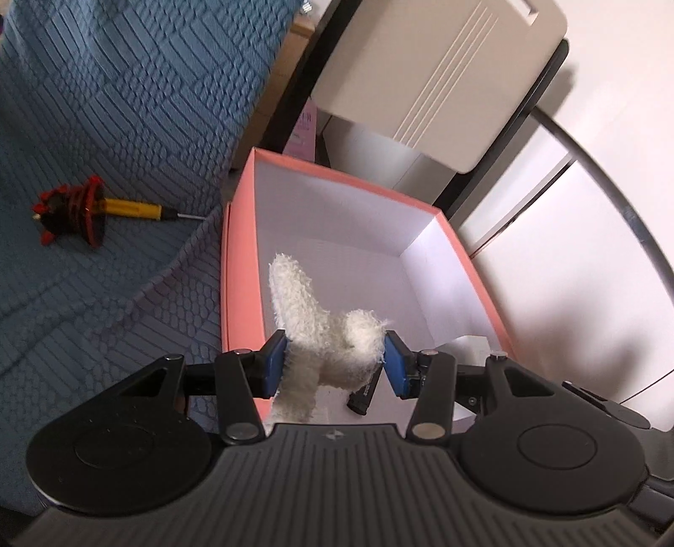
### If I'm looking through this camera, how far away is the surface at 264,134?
0.360 metres

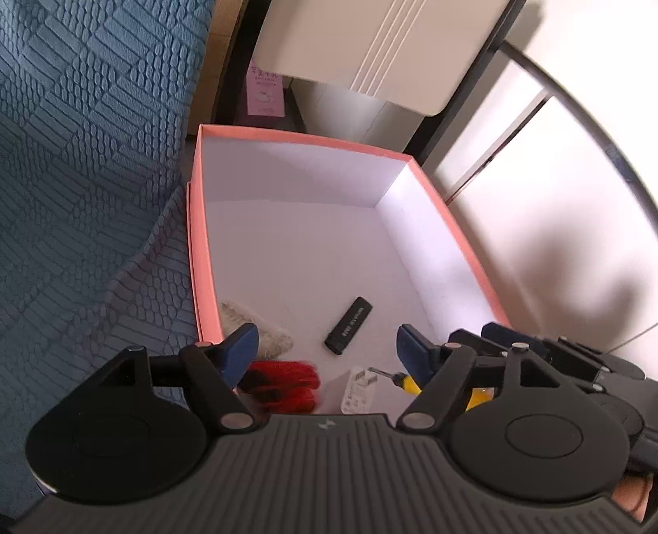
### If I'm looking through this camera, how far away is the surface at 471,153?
0.483 metres

